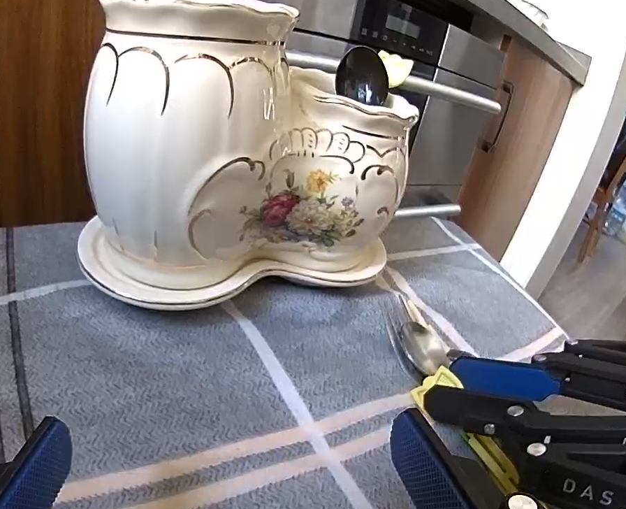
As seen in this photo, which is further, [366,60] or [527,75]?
[527,75]

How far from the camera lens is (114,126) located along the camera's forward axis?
14.7 cm

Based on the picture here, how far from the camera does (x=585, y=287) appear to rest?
5.824ft

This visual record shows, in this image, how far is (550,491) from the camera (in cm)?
11.1

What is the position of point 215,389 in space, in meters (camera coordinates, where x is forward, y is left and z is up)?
(0.179, 0.042, -0.059)

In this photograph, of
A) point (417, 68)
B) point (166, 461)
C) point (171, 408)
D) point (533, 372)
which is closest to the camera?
point (166, 461)

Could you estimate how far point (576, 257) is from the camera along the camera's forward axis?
6.745ft

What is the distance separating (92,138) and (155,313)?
0.094 m

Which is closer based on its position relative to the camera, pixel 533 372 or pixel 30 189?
pixel 533 372

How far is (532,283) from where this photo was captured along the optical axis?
3.968 feet

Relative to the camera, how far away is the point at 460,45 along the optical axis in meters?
0.608

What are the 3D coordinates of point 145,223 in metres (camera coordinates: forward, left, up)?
(0.171, 0.069, 0.014)

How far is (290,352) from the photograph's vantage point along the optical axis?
211 millimetres

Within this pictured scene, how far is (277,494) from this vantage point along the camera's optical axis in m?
0.146

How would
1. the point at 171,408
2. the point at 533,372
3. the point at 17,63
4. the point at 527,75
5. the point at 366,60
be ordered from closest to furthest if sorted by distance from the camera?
the point at 171,408
the point at 533,372
the point at 366,60
the point at 17,63
the point at 527,75

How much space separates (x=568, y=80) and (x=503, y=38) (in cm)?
38.2

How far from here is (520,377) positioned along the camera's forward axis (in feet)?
0.617

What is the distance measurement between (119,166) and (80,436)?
0.358 ft

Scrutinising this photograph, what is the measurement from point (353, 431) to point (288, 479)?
41 millimetres

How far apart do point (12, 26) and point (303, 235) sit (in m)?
0.307

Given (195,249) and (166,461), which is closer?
(166,461)

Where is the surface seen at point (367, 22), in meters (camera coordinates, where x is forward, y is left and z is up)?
(0.487, -0.079, 0.292)

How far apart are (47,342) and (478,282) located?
305 mm
